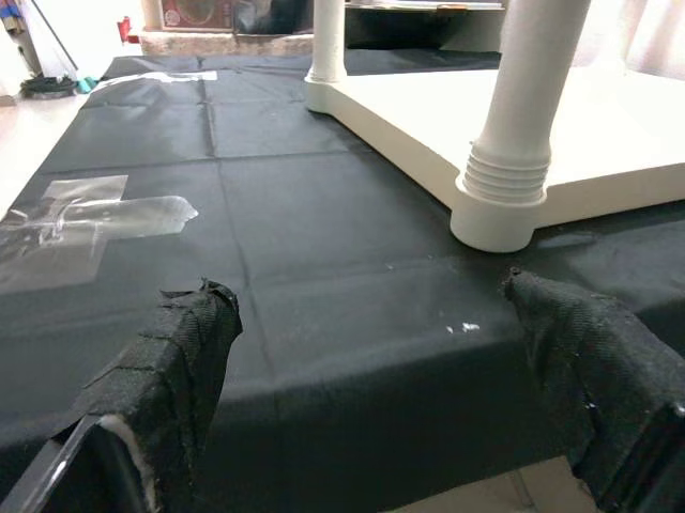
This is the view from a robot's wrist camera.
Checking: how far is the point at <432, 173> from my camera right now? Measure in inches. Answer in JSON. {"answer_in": 13.5}
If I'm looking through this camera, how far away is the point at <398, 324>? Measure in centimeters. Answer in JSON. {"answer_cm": 22.1}
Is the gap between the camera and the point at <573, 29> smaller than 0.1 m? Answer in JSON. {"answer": false}
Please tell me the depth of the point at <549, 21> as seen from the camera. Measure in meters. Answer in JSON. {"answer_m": 0.214}
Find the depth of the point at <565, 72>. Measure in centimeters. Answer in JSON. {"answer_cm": 22.9}
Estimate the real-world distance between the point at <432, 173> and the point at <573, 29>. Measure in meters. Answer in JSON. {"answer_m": 0.143}
